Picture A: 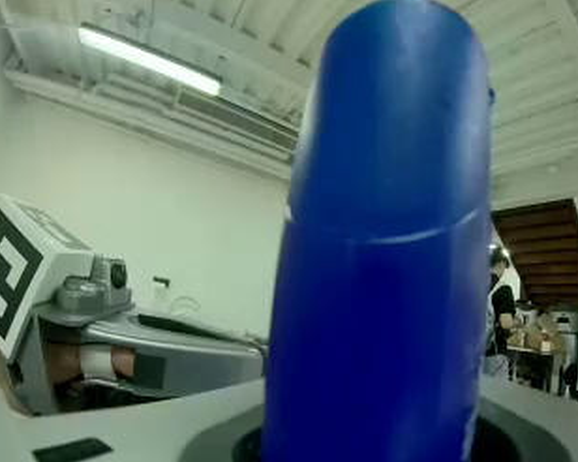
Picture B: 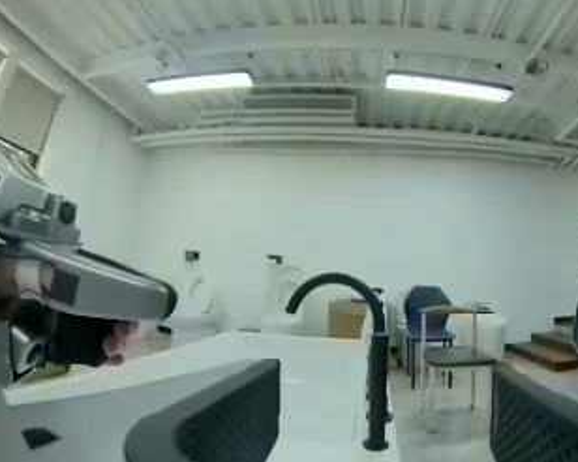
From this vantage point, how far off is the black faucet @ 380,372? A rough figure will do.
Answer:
0.4 m
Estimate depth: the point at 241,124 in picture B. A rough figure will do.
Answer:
3.5 m
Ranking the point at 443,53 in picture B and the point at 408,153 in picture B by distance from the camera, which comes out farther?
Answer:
the point at 408,153 in picture B
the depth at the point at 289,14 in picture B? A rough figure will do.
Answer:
2.0 m
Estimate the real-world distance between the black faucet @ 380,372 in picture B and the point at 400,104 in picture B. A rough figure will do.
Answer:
3.2 m
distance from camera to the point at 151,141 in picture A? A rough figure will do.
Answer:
3.1 m
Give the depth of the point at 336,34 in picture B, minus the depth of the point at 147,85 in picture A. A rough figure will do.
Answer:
-0.7 m
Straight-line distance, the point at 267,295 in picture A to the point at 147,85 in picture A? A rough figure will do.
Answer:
2.6 m
